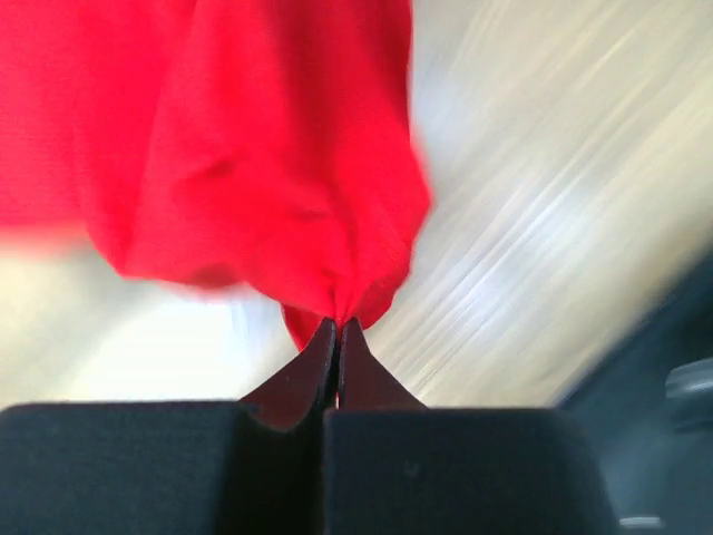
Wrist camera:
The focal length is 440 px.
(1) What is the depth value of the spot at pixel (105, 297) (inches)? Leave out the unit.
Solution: 10.3
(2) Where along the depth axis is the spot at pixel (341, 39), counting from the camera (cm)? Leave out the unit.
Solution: 22.1
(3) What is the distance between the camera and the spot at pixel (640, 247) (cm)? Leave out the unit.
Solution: 27.1
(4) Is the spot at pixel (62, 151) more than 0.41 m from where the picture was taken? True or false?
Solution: False
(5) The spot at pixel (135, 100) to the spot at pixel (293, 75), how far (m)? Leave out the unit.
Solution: 0.100
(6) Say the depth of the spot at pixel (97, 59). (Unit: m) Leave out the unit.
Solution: 0.242
